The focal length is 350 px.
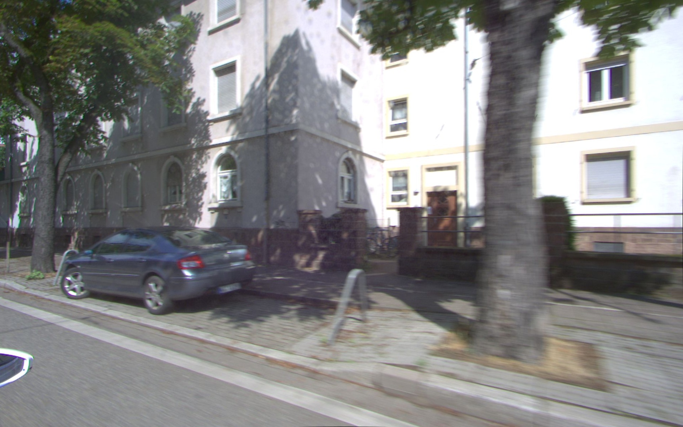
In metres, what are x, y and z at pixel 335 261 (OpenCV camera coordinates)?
(-0.19, 1.08, 9.61)

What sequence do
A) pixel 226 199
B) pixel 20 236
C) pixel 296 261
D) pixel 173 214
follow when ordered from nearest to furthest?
pixel 296 261 < pixel 226 199 < pixel 173 214 < pixel 20 236

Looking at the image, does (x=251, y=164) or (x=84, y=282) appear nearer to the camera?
(x=84, y=282)

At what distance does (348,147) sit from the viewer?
41.9 feet

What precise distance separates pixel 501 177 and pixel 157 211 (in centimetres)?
1417

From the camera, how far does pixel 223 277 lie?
20.0 ft

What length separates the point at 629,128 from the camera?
36.4 ft

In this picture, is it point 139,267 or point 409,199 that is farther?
point 409,199

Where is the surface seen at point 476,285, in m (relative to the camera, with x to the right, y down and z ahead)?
(2.84, 1.34, 7.38)

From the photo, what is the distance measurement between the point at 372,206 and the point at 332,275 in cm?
589

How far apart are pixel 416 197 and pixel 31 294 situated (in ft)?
41.0

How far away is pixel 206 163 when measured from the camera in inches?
499

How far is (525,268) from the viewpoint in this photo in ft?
10.9

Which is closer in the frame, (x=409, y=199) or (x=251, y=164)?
(x=251, y=164)

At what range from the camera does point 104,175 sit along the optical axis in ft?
54.2

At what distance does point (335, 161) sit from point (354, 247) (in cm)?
388

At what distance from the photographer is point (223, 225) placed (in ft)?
40.1

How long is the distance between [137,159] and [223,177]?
17.2 feet

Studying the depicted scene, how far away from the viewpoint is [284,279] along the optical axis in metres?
8.63

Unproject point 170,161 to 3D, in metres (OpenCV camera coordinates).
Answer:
(-6.76, -2.22, 13.77)

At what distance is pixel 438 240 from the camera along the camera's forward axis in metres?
14.3

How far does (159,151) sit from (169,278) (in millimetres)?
10162

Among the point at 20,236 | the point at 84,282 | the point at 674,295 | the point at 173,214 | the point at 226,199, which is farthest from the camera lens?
the point at 20,236
